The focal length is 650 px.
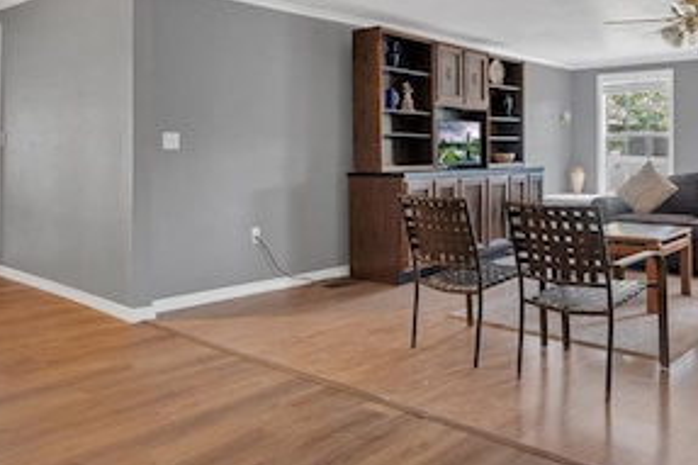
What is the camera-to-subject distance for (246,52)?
17.9 feet

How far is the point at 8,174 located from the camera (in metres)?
6.43

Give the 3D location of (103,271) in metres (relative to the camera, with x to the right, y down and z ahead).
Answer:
(-1.69, 0.23, 5.17)

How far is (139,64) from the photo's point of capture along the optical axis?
465cm

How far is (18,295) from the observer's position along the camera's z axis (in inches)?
230

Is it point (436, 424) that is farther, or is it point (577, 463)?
point (436, 424)

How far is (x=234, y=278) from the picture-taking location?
5.58m

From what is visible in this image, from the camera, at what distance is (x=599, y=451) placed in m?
2.53

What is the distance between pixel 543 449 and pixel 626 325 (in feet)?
6.32

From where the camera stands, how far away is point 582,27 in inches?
239

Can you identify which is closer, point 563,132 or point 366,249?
point 366,249

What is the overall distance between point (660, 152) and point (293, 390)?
670cm

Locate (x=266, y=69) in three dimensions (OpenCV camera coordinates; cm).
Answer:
(-66, -140, 560)

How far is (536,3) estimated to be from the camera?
517cm

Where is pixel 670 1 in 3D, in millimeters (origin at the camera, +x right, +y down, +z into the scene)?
(2629, -1885, 4801)

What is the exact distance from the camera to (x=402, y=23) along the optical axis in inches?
249

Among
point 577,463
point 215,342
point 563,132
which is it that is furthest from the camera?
point 563,132

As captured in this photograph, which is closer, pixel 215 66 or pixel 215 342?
pixel 215 342

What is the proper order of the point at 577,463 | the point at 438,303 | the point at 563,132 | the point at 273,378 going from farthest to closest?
the point at 563,132, the point at 438,303, the point at 273,378, the point at 577,463

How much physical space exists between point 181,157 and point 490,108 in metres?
3.86

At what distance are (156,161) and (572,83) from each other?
246 inches

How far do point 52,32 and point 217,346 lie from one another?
3.09 meters

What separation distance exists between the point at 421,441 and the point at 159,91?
3328 millimetres
